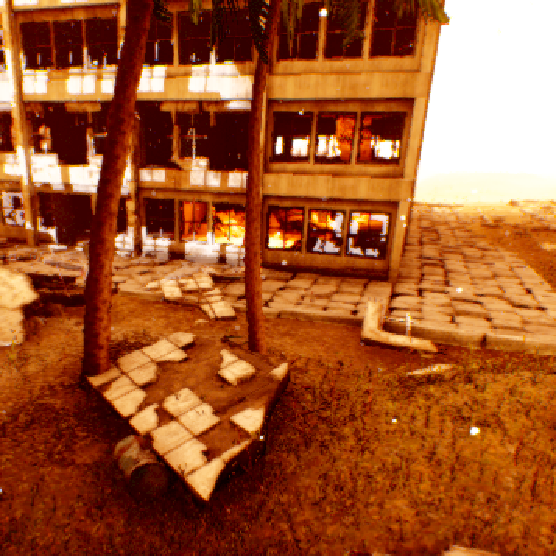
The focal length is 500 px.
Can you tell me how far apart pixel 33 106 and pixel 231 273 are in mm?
11093

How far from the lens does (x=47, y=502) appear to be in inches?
216

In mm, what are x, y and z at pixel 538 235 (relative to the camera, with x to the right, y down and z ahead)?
(13443, -1858, 28807)

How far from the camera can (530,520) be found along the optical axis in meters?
5.17

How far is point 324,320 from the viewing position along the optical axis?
13.3 meters

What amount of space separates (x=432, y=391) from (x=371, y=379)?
2.39 metres

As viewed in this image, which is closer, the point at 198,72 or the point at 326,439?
the point at 326,439

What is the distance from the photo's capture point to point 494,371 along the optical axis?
924 centimetres

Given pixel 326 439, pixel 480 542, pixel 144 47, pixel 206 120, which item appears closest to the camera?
pixel 480 542

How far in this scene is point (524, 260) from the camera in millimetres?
23070

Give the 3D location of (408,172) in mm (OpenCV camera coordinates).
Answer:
(3993, -3154, 17117)

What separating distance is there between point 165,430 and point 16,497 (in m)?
2.12

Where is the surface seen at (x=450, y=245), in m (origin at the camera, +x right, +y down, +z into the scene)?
(8.16, -1.30, 25.87)

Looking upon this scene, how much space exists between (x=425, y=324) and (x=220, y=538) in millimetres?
9244

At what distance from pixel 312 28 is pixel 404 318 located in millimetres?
15512

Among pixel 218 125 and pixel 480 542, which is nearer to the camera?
pixel 480 542

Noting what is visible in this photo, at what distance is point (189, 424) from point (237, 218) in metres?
19.2

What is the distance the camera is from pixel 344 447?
21.7 feet

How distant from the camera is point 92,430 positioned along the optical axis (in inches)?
284

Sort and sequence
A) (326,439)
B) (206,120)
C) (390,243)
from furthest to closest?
(206,120) → (390,243) → (326,439)

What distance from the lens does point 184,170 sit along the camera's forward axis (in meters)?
19.0

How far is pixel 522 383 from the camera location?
28.4 feet

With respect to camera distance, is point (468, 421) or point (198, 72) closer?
point (468, 421)
